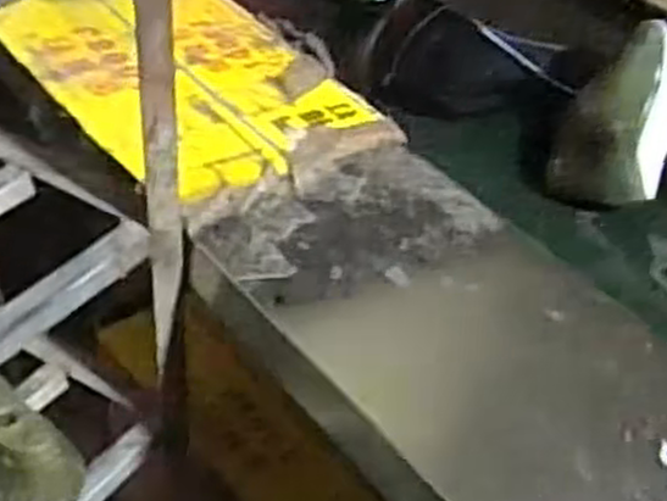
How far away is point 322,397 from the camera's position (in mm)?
597

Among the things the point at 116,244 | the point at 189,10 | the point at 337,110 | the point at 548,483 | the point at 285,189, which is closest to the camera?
the point at 548,483

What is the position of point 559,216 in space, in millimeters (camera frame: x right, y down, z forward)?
(193, -29, 806)

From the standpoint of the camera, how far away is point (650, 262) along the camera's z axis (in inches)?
29.25

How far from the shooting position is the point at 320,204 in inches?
28.79

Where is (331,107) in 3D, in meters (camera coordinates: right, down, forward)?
(-0.002, -0.122, 0.819)

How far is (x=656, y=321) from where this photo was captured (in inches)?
27.34

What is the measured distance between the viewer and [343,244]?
68.5 centimetres

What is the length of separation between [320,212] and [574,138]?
0.795 ft

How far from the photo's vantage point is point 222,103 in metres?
0.80

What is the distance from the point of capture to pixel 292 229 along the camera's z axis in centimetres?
69.4

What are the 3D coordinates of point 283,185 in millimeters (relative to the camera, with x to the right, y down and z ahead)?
(-38, -50, 733)

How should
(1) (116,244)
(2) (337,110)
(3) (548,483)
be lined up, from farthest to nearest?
(2) (337,110) > (1) (116,244) > (3) (548,483)

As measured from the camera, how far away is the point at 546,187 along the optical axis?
2.665 ft

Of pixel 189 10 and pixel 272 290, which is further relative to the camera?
pixel 189 10

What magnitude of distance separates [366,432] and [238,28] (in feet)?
1.60

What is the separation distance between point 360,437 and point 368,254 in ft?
0.50

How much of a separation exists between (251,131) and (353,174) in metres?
0.09

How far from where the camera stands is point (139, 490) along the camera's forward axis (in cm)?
104.1

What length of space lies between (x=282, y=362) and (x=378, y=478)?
0.357 feet

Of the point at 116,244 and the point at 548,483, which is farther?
the point at 116,244

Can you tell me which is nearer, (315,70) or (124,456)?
(124,456)

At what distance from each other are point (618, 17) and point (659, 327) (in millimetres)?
546
